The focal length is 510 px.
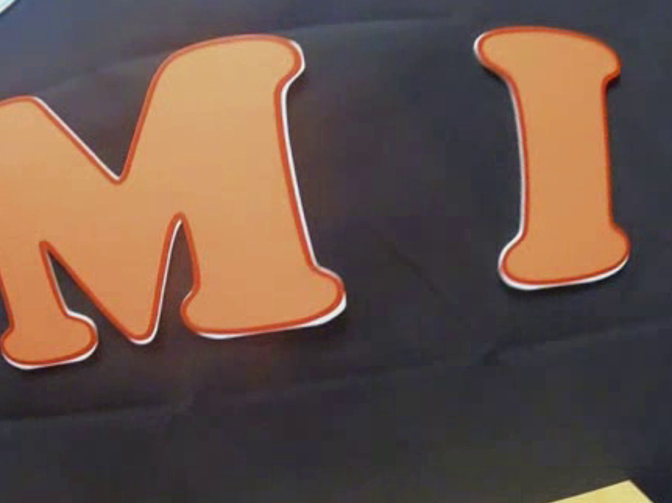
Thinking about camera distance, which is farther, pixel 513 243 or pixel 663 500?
pixel 663 500

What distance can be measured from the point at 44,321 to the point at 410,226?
0.369m

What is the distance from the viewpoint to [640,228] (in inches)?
19.02

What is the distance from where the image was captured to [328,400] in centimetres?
49.6

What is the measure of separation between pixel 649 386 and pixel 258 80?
1.967ft

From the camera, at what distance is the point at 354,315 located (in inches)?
18.54

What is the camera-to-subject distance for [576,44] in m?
0.432

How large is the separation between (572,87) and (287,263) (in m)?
0.350

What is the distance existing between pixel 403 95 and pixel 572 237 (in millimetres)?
227

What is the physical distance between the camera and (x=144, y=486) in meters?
0.509

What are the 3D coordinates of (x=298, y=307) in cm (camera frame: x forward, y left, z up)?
(45.8, 3.4, -5.8)

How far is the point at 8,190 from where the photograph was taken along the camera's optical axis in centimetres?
40.3

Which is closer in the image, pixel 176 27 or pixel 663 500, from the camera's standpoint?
pixel 176 27

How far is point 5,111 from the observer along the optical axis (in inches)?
15.38

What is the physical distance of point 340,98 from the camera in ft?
1.392

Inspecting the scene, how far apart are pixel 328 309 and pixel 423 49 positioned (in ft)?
0.959

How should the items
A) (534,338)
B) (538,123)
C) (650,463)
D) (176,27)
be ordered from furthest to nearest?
(650,463)
(534,338)
(538,123)
(176,27)

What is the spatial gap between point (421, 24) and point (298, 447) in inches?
20.21

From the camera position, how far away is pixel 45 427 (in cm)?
47.1

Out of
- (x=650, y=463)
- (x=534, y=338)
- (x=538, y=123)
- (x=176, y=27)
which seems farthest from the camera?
(x=650, y=463)

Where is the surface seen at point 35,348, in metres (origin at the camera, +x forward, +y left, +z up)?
(0.440, 0.309, -0.099)

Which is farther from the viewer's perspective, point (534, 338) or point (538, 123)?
point (534, 338)

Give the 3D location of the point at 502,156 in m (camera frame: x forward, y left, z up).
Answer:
(0.450, -0.156, 0.108)
